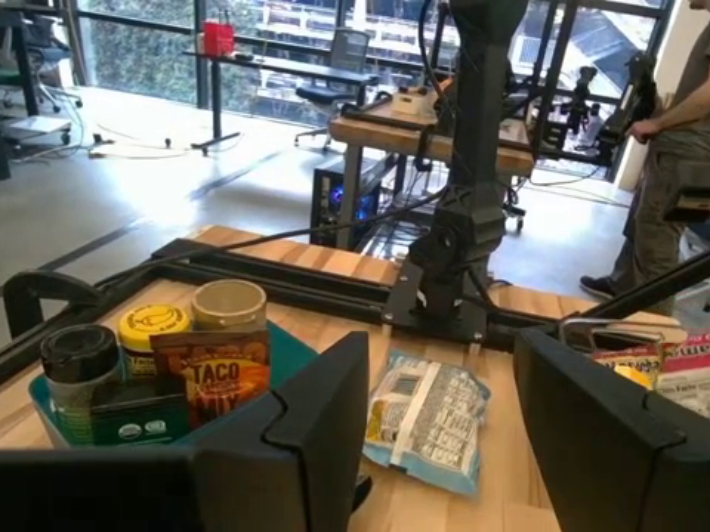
Measured from the camera, point 400,93 is 2.42 metres away.
Measured from the camera, point 383,127 is 1.86 metres away.
Measured from the camera, point 93,382 is 0.34 metres away.
Measured from the camera, point 182,296 is 0.62 metres away.
Measured from the camera, point 301,36 is 4.52 metres away.
Measured from the camera, point 302,139 is 5.02 metres away.
